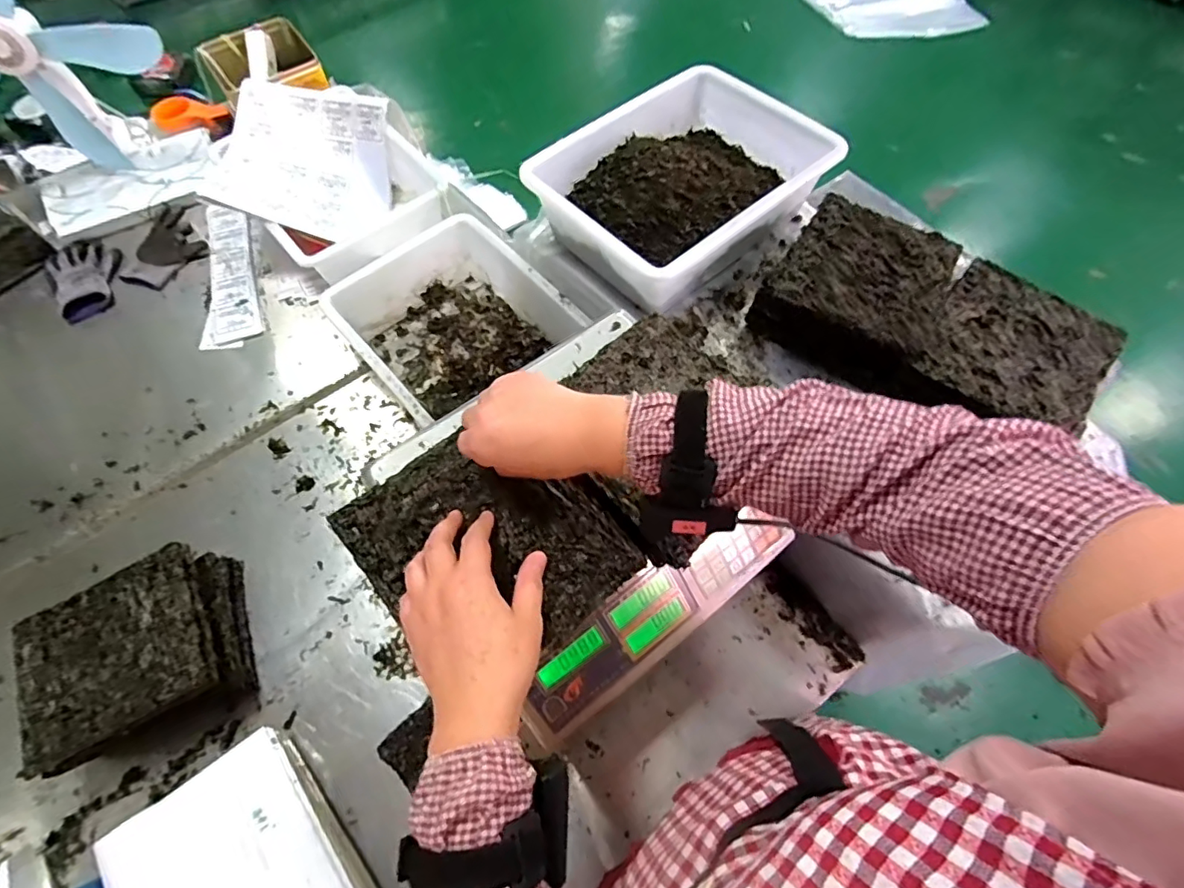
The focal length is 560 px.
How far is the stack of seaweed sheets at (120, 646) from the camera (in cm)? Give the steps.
Opposite edges: (15, 699), (246, 604)
Real size ≈ 30.0 cm
Size in the image = √((246 - 15)² + (699 - 604)²) = 250 px
Distance = focal length · real size / size in the image = 560 · 30.0 / 250 = 67.2 cm
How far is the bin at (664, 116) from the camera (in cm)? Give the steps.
Opposite edges: (575, 256), (776, 98)
Real size ≈ 35.8 cm
Size in the image = √((776 - 575)² + (256 - 98)²) = 256 px
Distance = focal length · real size / size in the image = 560 · 35.8 / 256 = 78.3 cm
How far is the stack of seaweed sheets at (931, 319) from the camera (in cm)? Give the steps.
Opposite edges: (784, 256), (1091, 408)
Real size ≈ 41.8 cm
Size in the image = √((1091 - 784)² + (408 - 256)²) = 343 px
Distance = focal length · real size / size in the image = 560 · 41.8 / 343 = 68.2 cm
